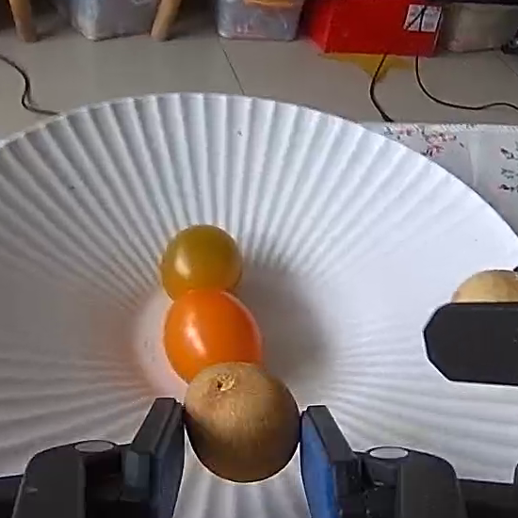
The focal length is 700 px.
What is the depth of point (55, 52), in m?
1.050
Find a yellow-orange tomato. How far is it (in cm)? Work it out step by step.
Location: (205, 329)
Opposite edges: (164, 343), (253, 319)
Span in pixels = √((253 − 164)² + (343 − 319)²) = 92 px
Real span ≈ 2.8 cm
Depth = focal length × real span / span in pixels = 700 × 2.8 / 92 = 21.3 cm
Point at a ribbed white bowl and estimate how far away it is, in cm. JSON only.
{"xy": [33, 308], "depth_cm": 21.4}
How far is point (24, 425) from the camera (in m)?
0.173
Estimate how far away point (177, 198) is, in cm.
26.6
